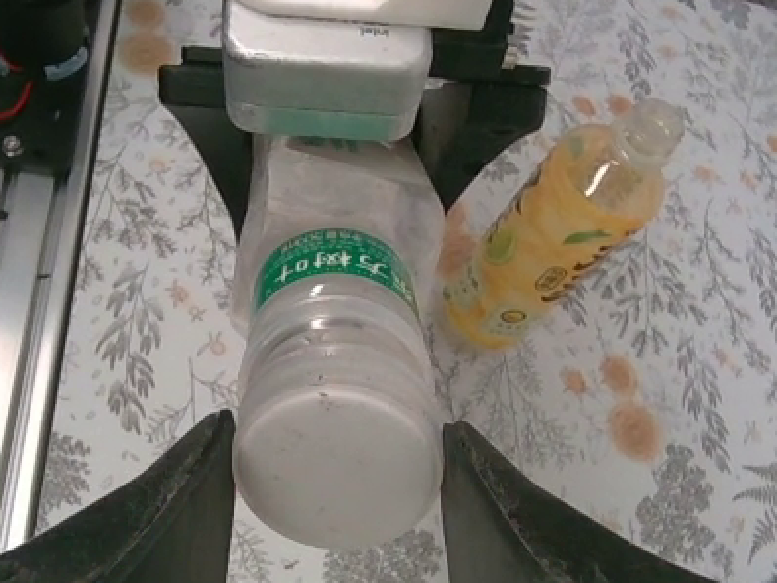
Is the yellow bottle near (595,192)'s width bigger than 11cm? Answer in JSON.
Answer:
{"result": false}
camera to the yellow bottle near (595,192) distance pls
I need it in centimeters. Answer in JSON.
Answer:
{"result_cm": 37.6}
